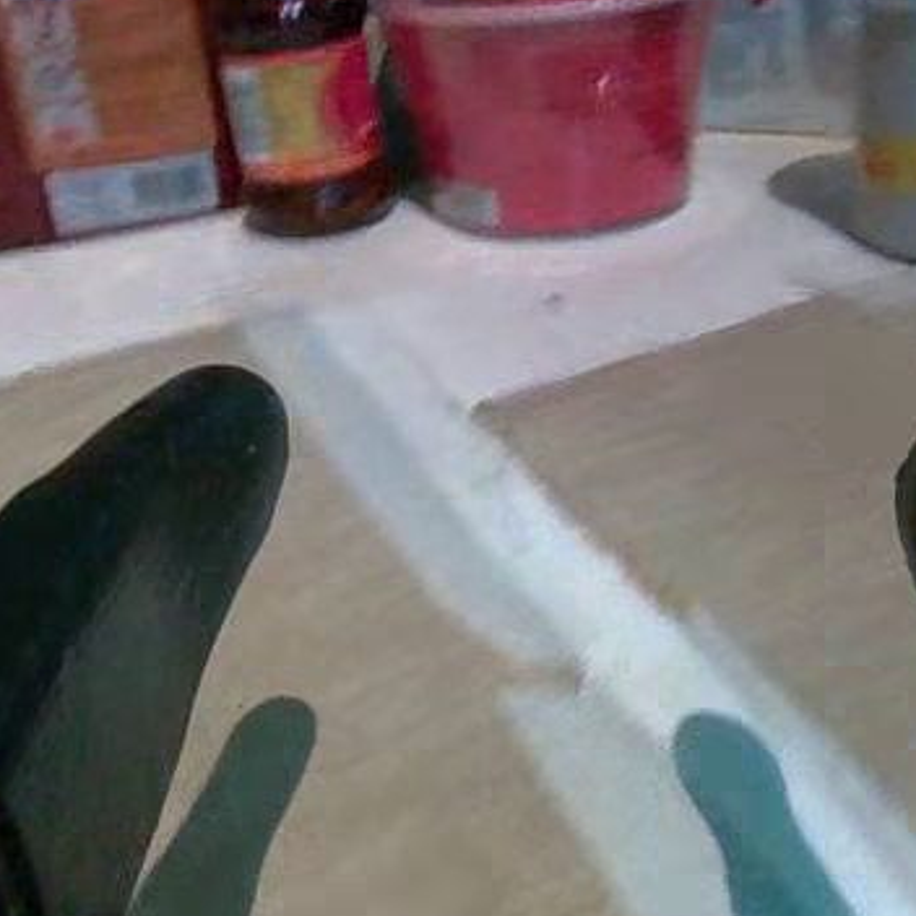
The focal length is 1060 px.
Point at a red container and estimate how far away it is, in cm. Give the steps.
Location: (552, 102)
Edges: (418, 121), (695, 96)
Apparent span = sqrt((695 - 418)^2 + (121 - 96)^2) = 278 px
Physical span: about 9.8 cm
Distance = focal length * physical span / apparent span = 1060 * 9.8 / 278 = 37.4 cm
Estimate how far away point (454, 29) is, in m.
0.343
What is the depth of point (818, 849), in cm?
15.3
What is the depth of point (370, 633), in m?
0.202
